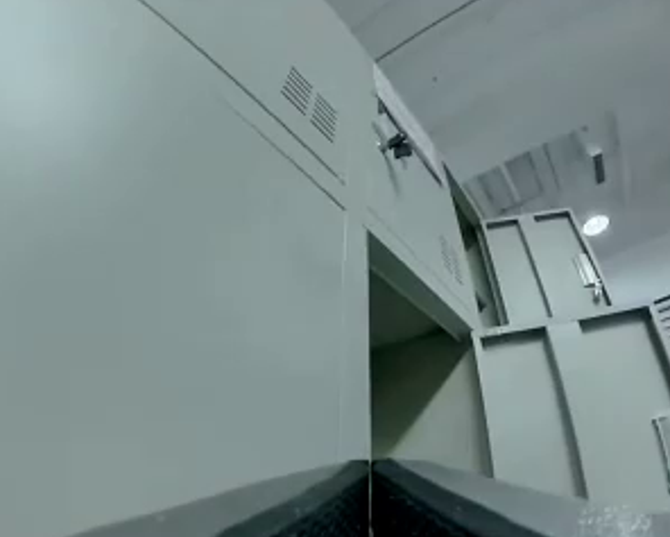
the spot at pixel [84, 32] observed depth: 5 inches
closer one (the spot at pixel [467, 291], the spot at pixel [582, 506]): the spot at pixel [582, 506]
the spot at pixel [535, 223] depth estimate: 33 inches
camera range to the spot at pixel [510, 243]: 32 inches
the spot at pixel [537, 3] depth estimate: 47 inches
the spot at pixel [483, 510] camera range: 2 inches
the spot at pixel [84, 32] distance from the spot at pixel [467, 291]: 20 inches
